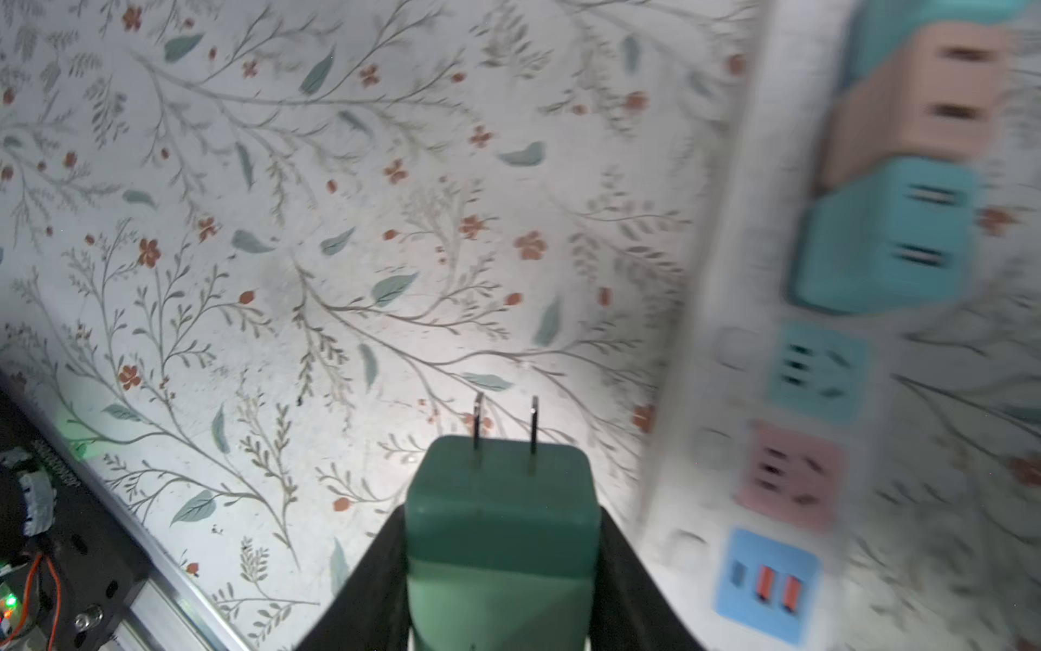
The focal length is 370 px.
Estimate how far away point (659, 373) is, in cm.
18.8
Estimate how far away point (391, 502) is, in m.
0.206
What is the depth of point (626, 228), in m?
0.197
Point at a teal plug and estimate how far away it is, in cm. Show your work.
Location: (500, 503)
Endpoints: (405, 543), (598, 543)
Size in the image = 598 - 405 = 193 px
True size ≈ 4.0 cm
Distance from the camera = focal length · true size / size in the image = 370 · 4.0 / 193 = 7.7 cm
